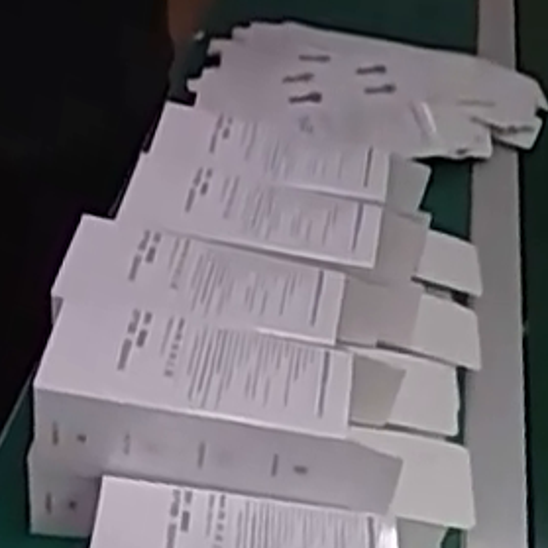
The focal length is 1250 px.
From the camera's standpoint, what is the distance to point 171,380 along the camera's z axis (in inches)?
25.35

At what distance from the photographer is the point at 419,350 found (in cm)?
79.9

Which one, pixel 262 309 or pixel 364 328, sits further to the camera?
pixel 364 328

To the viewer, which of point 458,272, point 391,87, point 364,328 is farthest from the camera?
point 391,87

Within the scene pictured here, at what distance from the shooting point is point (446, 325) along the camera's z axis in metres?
0.863

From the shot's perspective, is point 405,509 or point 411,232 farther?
point 411,232

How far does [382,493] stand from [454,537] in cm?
8.1

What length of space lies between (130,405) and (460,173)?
582 millimetres

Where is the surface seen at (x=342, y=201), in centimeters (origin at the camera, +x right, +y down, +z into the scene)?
(4.5, -4.7, 81.7)

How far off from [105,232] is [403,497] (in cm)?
23.4

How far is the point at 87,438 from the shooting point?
2.122 ft

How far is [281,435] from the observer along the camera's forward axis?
24.79 inches

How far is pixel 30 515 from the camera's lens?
2.312 ft

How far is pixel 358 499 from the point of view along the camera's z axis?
2.176ft

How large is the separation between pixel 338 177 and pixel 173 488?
0.267 m

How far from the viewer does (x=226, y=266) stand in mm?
733

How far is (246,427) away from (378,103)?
1.970 ft

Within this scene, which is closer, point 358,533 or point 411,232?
point 358,533

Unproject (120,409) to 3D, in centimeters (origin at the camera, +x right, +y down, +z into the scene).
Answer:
(-7.8, 6.9, 63.3)

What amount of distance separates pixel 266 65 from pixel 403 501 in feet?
1.965

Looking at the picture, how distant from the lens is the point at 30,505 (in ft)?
2.292

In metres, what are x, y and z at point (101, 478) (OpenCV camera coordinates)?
(-0.092, 0.109, 0.664)

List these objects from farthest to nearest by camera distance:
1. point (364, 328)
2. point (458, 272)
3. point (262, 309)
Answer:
1. point (458, 272)
2. point (364, 328)
3. point (262, 309)
